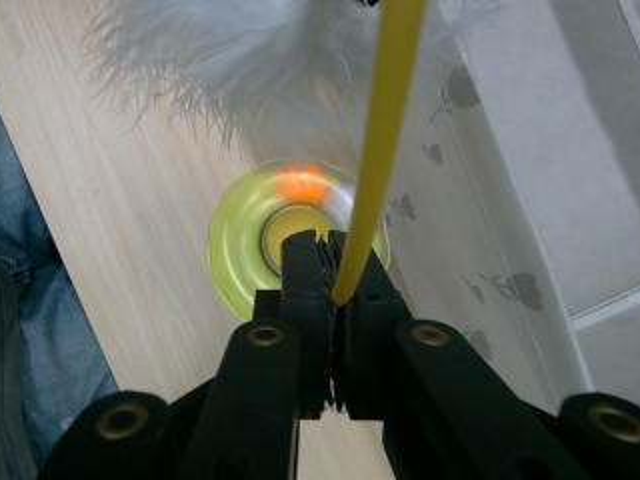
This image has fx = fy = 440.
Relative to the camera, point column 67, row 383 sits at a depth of 15 inches.
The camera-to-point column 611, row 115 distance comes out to 16 inches.
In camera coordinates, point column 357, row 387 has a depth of 3 inches.
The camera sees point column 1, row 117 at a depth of 13 inches.
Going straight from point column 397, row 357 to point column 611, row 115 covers 17 inches.
